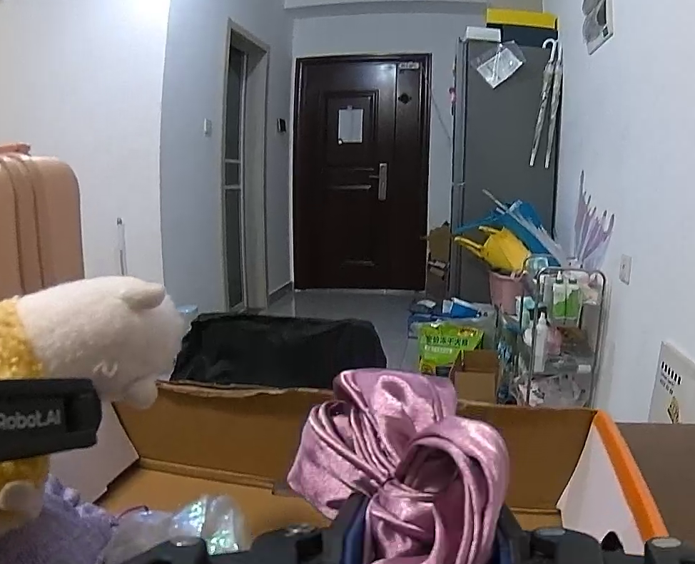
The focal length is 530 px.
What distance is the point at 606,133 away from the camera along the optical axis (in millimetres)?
1739

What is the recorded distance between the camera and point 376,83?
4307 millimetres

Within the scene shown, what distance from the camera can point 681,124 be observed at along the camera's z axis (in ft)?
3.591

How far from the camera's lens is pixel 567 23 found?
2.304m

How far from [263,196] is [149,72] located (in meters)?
1.594

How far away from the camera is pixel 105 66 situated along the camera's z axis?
2456mm

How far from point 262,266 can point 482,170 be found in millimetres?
1915

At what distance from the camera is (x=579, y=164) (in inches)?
83.93

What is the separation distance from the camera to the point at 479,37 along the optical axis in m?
2.573

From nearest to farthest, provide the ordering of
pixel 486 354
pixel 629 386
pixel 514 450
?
pixel 514 450 < pixel 629 386 < pixel 486 354

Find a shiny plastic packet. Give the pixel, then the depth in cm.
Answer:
(211, 524), 18.9 cm

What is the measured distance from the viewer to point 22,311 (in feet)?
0.592

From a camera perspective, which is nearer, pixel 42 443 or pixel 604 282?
pixel 42 443

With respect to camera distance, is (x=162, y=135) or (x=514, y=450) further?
(x=162, y=135)

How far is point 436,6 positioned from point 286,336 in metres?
3.875

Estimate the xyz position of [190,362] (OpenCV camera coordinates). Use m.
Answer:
(-0.367, 0.174, 1.185)

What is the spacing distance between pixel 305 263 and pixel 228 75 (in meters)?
1.887

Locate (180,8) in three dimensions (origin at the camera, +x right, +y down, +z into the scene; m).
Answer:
(-0.927, -1.494, 2.497)
